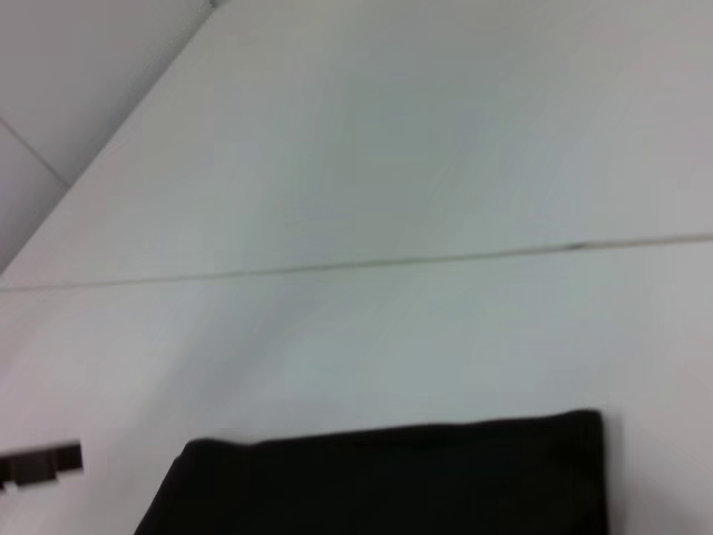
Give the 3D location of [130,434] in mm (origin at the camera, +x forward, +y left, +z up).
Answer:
(483, 165, -117)

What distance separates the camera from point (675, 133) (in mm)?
409

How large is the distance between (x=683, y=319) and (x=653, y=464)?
0.249 feet

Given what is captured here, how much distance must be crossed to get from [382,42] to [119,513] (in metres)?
0.506

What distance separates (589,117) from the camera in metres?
0.458

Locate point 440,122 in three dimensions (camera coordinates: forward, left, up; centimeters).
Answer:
(54.9, -6.3, 12.0)

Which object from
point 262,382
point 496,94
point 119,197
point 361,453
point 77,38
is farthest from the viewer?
point 77,38

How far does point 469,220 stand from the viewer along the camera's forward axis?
0.452 meters

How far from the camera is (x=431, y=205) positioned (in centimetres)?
48.3

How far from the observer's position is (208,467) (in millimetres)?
411

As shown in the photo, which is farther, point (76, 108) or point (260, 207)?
point (76, 108)

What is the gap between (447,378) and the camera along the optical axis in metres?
0.373

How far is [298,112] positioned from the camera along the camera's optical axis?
2.295ft

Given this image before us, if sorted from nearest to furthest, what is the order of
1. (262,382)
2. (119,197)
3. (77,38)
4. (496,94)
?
1. (262,382)
2. (496,94)
3. (119,197)
4. (77,38)

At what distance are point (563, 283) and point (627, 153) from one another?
10.3 cm

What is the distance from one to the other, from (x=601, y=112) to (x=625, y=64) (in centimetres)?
5.0

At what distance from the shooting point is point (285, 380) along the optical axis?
0.438m

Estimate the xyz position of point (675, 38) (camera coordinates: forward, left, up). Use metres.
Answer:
(0.468, -0.215, 0.159)

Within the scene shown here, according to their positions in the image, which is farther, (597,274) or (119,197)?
(119,197)

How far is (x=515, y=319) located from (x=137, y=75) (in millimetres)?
835

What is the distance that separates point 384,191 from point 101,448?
0.923 feet

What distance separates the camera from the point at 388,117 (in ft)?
1.962

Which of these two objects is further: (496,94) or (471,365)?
(496,94)
